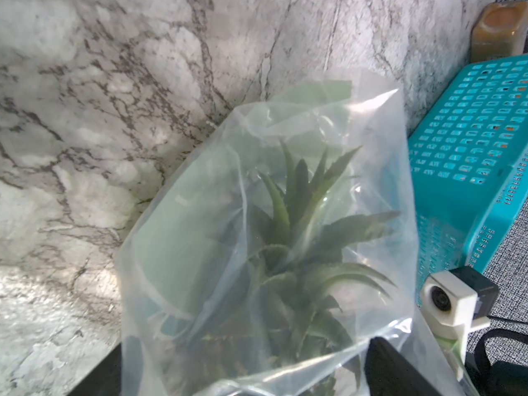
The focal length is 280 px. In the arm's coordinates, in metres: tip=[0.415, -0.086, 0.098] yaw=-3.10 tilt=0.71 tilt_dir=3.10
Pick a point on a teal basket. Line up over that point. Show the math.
Teal basket: at (483, 138)
Going straight down, the gripper lands at: (148, 228)
Error right in the picture ~ 0.287 m
Error up in the picture ~ 0.002 m
Picture right, in the arm's axes = (cos(yaw), sin(yaw)) = (cos(-3.10), sin(-3.10)) = (-0.999, -0.042)
Picture up, in the arm's axes = (-sin(yaw), cos(yaw)) = (0.042, -0.999)
Move = error right * picture right + error up * picture up = 0.287 * (-0.999, -0.042) + 0.002 * (0.042, -0.999) = (-0.287, -0.014) m
Goal = tip + move = (0.415, -0.086) + (-0.287, -0.014) = (0.128, -0.100) m
Length of the move = sqrt((-0.287)**2 + (-0.014)**2) = 0.287 m
Lined up to begin with (within 0.02 m)? 0.287 >= 0.02, so no
